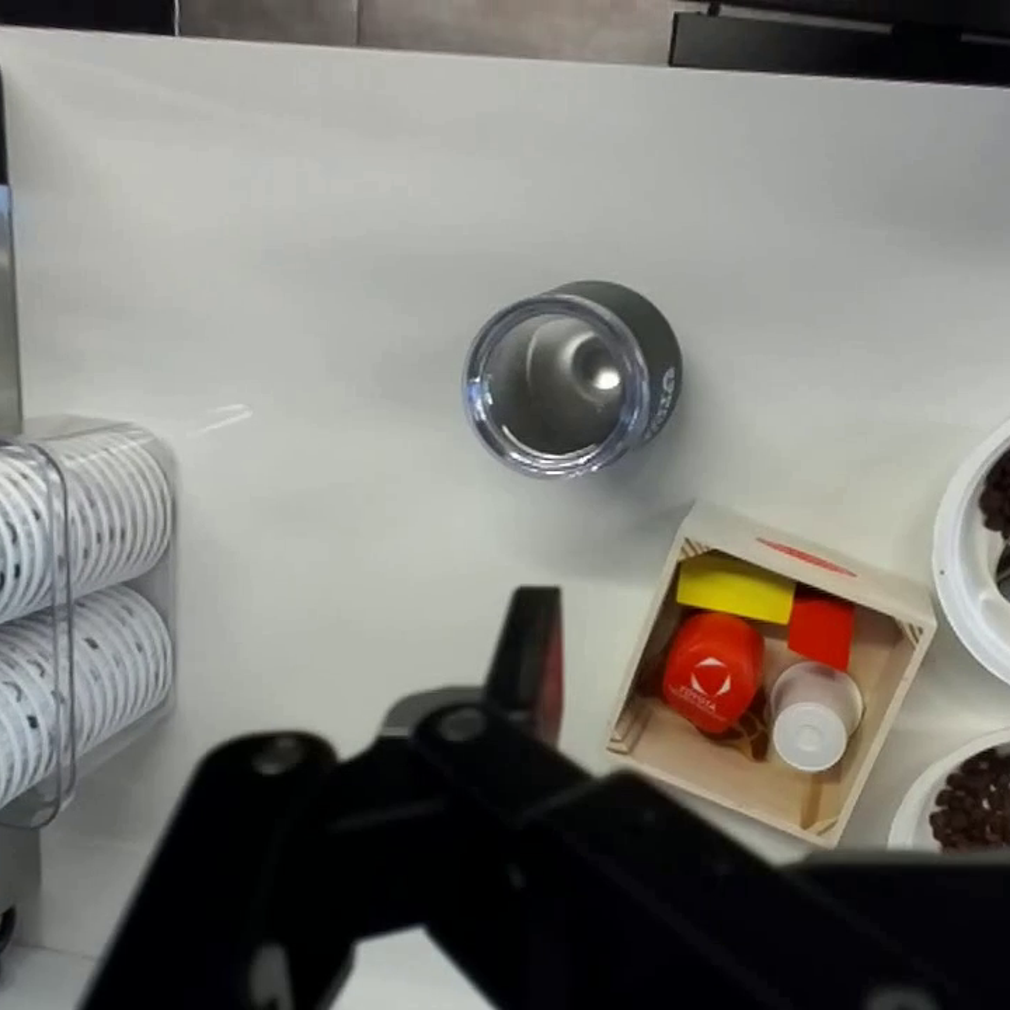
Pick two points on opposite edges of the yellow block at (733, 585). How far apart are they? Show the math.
Physical size ≈ 6.0 cm
Edge pixels: (679, 574), (793, 598)
Size in pixels = √((793 − 679)² + (598 − 574)²) = 116 px
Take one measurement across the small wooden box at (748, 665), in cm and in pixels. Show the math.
Physical size ≈ 13.7 cm
Edge pixels: (644, 624), (891, 723)
Size in pixels = √((891 − 644)² + (723 − 624)²) = 266 px
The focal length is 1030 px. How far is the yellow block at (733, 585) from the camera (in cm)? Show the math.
Distance from the camera = focal length × physical size ÷ size in pixels = 1030 × 6.0 ÷ 116 = 53.3 cm
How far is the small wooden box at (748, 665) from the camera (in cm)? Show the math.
Distance from the camera = focal length × physical size ÷ size in pixels = 1030 × 13.7 ÷ 266 = 53.0 cm
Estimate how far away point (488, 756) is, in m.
0.110
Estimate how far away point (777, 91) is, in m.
0.515
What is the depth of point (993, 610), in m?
0.526
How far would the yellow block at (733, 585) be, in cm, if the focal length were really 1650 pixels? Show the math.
Distance from the camera = focal length × physical size ÷ size in pixels = 1650 × 6.0 ÷ 116 = 85.3 cm
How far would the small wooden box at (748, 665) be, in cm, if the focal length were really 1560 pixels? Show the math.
Distance from the camera = focal length × physical size ÷ size in pixels = 1560 × 13.7 ÷ 266 = 80.3 cm
